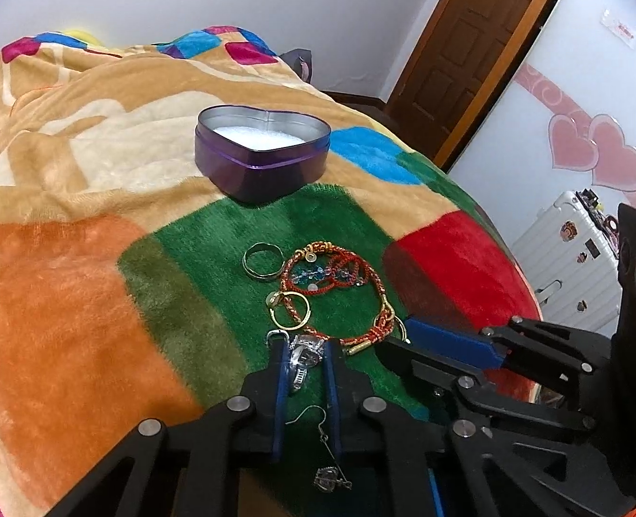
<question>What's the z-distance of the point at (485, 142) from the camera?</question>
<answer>Estimated at 979 mm.</answer>
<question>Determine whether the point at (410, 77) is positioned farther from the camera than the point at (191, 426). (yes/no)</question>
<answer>Yes.</answer>
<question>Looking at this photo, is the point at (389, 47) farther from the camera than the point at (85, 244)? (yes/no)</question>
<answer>Yes.</answer>
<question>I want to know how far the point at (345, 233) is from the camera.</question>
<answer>The camera is 179 mm from the point at (345, 233).</answer>
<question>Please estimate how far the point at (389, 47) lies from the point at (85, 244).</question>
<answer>Looks like 2204 mm.</answer>
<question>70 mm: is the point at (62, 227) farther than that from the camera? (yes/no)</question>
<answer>Yes.</answer>
